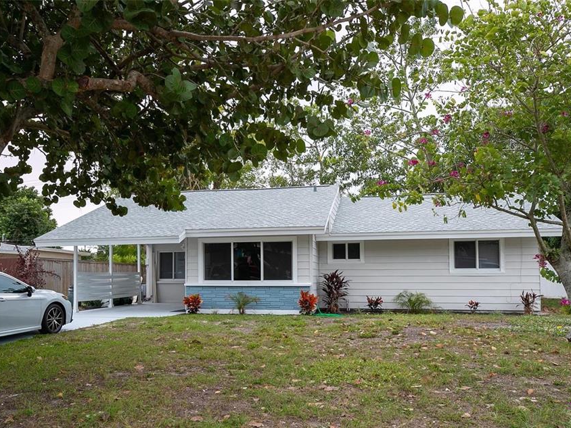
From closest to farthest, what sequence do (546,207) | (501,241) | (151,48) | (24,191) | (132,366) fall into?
1. (151,48)
2. (132,366)
3. (546,207)
4. (501,241)
5. (24,191)

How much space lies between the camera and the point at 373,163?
947 inches

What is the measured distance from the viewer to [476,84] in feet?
27.1

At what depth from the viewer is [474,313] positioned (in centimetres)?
1394

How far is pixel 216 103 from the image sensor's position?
4810 millimetres

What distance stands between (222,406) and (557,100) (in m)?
6.08

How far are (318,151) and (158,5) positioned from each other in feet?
75.8

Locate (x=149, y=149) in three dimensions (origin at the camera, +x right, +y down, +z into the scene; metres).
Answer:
(-1.48, -0.70, 5.76)

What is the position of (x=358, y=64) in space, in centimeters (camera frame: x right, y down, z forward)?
(62, -127, 441)

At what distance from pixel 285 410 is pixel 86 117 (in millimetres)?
3810

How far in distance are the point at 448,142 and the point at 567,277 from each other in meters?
2.98

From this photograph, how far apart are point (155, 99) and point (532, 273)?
12.2 metres

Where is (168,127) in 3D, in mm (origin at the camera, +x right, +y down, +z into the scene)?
(-1220, -908, 5536)

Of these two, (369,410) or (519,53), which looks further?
(519,53)

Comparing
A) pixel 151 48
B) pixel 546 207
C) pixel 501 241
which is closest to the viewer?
pixel 151 48

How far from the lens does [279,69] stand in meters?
4.51

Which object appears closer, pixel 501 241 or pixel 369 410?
pixel 369 410

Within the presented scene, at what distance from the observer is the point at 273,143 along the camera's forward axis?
4746 millimetres

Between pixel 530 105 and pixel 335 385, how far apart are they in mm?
5068

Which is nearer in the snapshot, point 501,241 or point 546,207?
point 546,207

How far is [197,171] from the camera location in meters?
6.15

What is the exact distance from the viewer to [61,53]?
375 centimetres

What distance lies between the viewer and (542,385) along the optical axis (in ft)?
19.3
